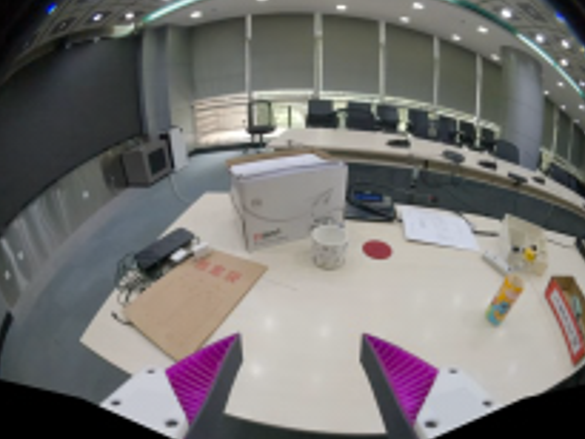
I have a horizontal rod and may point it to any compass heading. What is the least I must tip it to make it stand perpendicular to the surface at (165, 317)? roughly 87°
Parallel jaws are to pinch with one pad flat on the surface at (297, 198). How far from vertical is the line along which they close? roughly 90°
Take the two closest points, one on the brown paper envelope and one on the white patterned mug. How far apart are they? roughly 0.128 m
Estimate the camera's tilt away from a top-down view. roughly 61°
